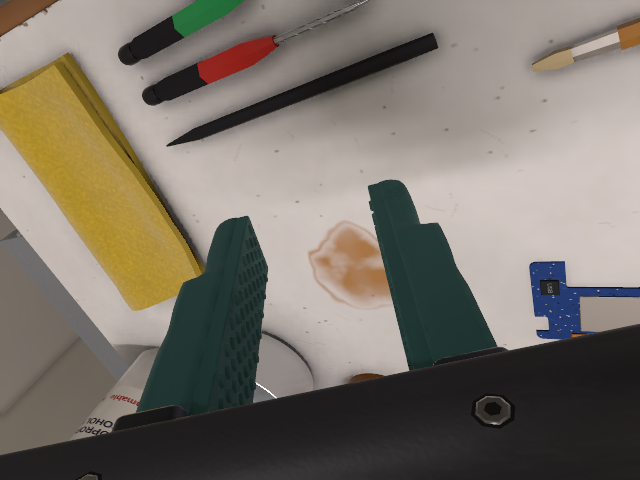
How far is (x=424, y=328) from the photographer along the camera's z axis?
8.9cm

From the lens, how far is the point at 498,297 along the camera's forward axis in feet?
0.826

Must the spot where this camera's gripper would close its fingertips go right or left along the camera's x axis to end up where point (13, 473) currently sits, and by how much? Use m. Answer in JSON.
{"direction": "left", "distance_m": 0.040}

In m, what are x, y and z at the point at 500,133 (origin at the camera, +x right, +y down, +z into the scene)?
(0.072, -0.043, 0.203)

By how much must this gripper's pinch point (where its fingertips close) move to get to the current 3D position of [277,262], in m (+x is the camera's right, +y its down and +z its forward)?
(-0.024, 0.017, 0.143)

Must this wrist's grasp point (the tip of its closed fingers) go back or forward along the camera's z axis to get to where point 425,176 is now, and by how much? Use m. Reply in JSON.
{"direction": "forward", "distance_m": 0.074}

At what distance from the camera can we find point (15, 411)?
112.5cm

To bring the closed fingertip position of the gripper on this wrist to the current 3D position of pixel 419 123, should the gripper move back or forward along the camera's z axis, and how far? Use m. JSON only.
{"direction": "forward", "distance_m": 0.060}

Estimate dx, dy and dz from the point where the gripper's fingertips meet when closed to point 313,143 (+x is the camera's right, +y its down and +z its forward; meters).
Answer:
(-0.002, -0.042, 0.085)

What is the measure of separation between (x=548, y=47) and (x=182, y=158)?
0.603ft

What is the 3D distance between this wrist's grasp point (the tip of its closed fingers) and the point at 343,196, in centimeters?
9.9

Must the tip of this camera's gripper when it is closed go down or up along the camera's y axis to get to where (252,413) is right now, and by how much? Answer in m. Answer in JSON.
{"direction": "down", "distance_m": 0.026}

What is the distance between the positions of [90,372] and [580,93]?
1.184 m

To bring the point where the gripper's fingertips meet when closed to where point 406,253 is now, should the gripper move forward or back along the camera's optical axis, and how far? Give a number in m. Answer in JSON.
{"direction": "back", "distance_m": 0.043}

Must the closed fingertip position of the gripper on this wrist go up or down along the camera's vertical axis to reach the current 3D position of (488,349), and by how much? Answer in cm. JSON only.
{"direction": "down", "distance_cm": 2.1}

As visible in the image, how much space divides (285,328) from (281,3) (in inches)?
7.83

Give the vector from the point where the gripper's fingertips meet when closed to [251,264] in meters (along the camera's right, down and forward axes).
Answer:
(-0.018, 0.010, -0.013)

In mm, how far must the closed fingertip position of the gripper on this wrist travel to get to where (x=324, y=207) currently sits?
106

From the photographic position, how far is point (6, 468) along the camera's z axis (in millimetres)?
69

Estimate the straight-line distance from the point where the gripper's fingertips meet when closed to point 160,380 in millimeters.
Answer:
71
